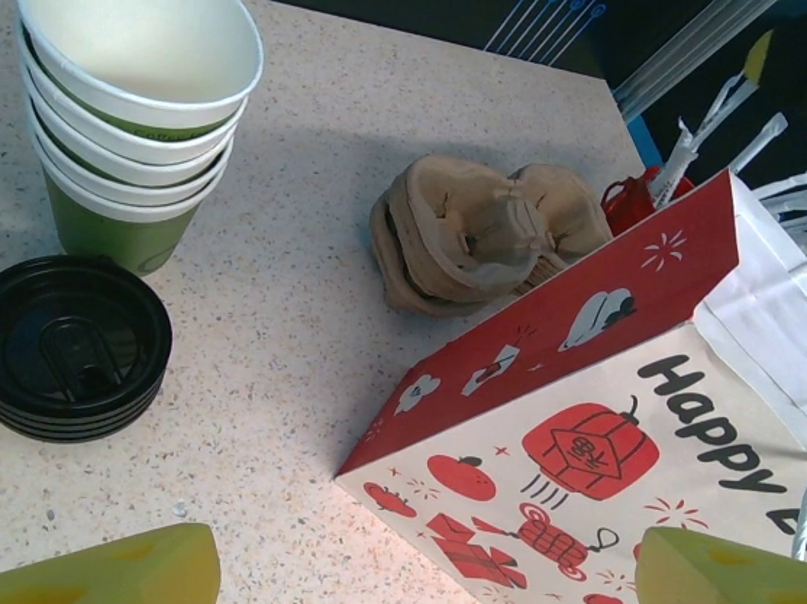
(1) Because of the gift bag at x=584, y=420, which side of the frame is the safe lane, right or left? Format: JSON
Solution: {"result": "left"}
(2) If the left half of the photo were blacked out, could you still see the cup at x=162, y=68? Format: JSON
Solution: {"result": "no"}
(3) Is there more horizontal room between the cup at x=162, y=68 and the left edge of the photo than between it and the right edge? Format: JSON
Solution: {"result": "no"}
